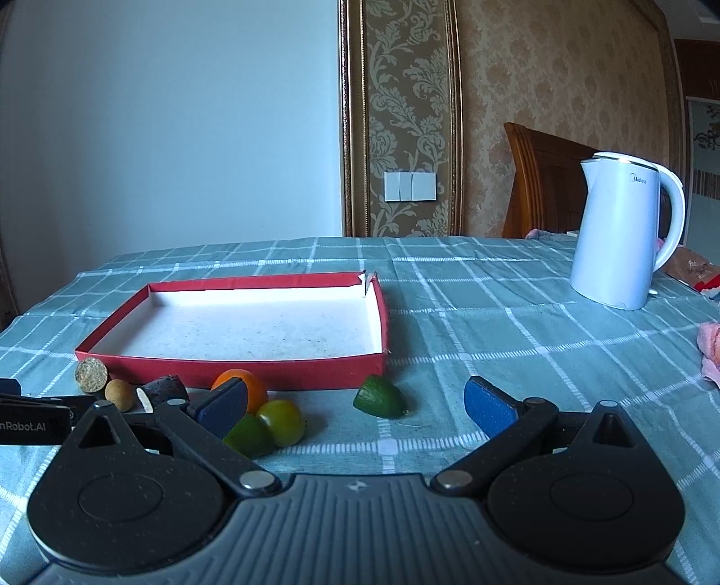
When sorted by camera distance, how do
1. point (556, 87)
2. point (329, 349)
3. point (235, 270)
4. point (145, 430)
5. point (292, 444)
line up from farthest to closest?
point (556, 87) → point (235, 270) → point (329, 349) → point (292, 444) → point (145, 430)

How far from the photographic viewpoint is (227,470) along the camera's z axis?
58 millimetres

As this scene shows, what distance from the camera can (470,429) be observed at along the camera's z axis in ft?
0.73

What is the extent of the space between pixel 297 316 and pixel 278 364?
0.469ft

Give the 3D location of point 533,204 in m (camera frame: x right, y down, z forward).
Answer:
(0.616, -0.331, 1.027)

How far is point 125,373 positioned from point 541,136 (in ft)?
4.63

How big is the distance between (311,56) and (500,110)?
0.69 metres

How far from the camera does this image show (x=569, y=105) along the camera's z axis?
3.597ft

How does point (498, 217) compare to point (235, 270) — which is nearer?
point (235, 270)

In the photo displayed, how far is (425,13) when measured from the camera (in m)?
0.76

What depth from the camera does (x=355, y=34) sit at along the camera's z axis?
73.7 cm

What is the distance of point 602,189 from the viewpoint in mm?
383

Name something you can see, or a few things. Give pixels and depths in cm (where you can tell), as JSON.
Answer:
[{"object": "green wedge", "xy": [380, 396], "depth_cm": 23.4}, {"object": "white electric kettle", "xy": [626, 234], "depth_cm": 36.9}, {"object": "pink cloth", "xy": [709, 351]}, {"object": "orange", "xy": [252, 387]}]

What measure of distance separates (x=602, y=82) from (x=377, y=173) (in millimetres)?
1445

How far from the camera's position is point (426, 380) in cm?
28.1

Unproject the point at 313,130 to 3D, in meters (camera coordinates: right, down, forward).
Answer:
(-0.127, -0.494, 0.892)

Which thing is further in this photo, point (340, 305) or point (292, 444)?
point (340, 305)

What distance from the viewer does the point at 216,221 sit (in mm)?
906
